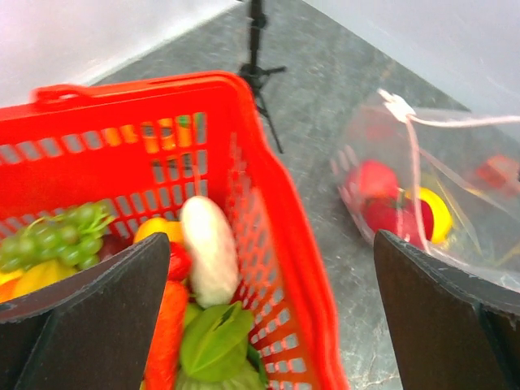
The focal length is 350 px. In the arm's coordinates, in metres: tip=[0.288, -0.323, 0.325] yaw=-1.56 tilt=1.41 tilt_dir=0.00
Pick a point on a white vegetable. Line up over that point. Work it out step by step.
White vegetable: pixel (208, 248)
Where the gripper would land: (254, 333)
Error right in the image ≈ -0.050 m
Error up in the image ≈ 0.077 m
Image right, in the arm's axes = (cos(yaw), sin(yaw)) = (cos(-1.56), sin(-1.56)) = (0.011, -1.000)
Image up, in the arm's axes = (-sin(yaw), cos(yaw)) = (1.000, 0.011)
Move = error right × image right + error up × image up = -0.050 × (0.011, -1.000) + 0.077 × (1.000, 0.011) = (0.076, 0.051) m
Goal = tip + move = (0.288, -0.323) + (0.076, 0.051) = (0.364, -0.272) m
Length of the move = √(0.076² + 0.051²) = 0.092 m
Lined up before moving (within 0.02 m)? 0.092 ≥ 0.02, so no
